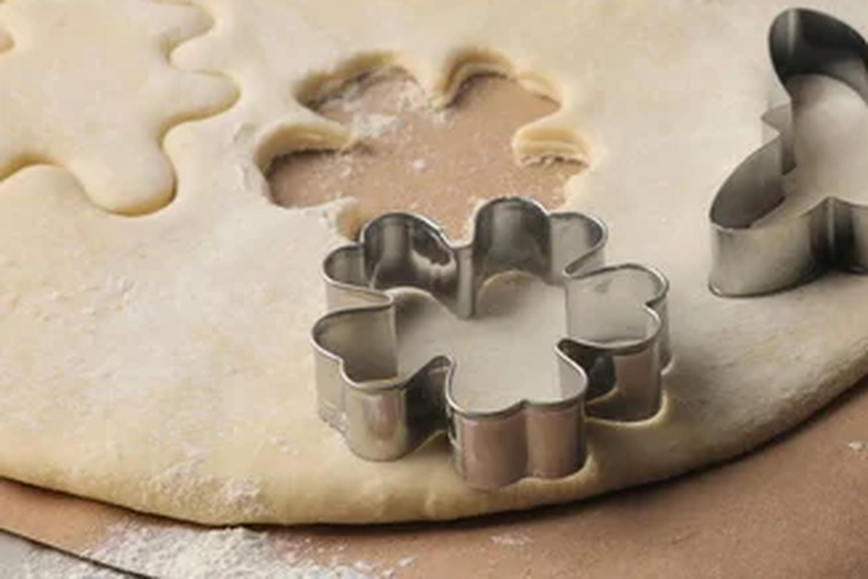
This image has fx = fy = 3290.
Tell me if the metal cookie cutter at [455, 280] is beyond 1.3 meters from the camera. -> nope
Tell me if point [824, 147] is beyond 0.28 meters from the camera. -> yep
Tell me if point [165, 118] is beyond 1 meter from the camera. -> nope
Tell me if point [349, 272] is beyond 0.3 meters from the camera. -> yep
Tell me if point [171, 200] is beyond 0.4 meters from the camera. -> yep
